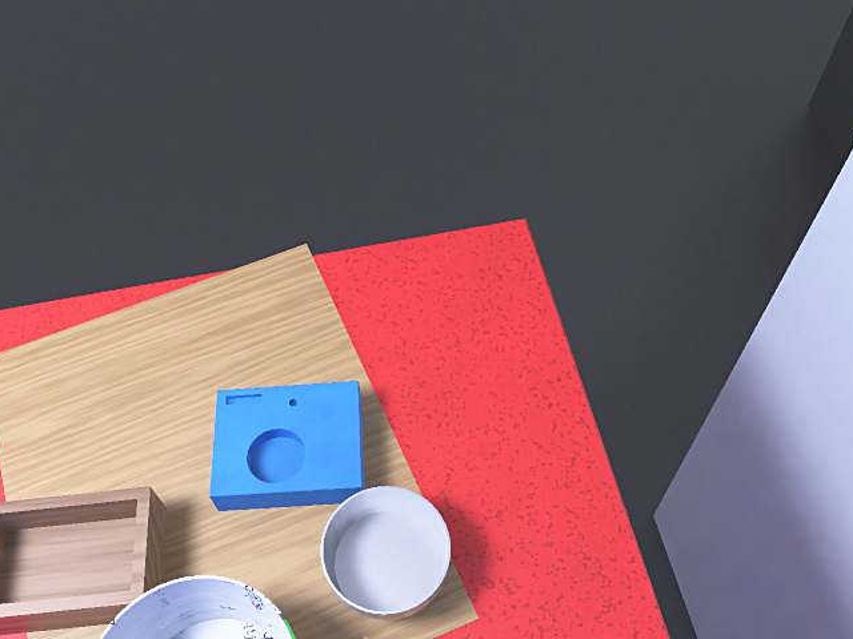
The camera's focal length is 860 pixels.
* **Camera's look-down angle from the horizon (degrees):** 57
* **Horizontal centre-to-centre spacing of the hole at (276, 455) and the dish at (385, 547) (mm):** 103
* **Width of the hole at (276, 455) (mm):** 41
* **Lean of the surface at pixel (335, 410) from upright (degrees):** 90
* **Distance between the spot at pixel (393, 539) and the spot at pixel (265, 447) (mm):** 112
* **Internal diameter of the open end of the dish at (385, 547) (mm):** 80
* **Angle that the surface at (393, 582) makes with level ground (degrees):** 0
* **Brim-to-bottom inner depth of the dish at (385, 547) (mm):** 30
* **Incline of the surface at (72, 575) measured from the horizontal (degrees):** 0
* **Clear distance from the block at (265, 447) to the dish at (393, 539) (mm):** 6
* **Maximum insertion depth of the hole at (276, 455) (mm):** 14
